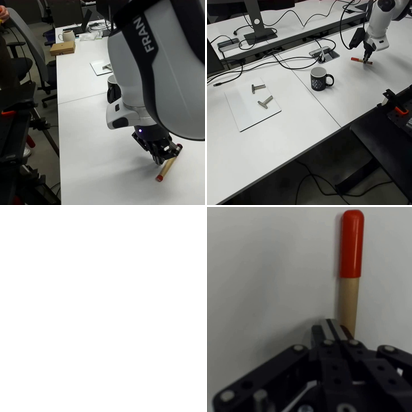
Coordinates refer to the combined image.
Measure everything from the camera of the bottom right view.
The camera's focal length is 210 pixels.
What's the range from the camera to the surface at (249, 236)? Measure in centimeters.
14.4cm

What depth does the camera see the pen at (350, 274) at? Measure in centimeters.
15.9cm

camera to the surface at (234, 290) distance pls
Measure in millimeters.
150mm

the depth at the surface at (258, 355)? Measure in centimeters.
16.9cm

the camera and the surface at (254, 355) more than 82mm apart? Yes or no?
yes

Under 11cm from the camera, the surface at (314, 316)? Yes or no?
no

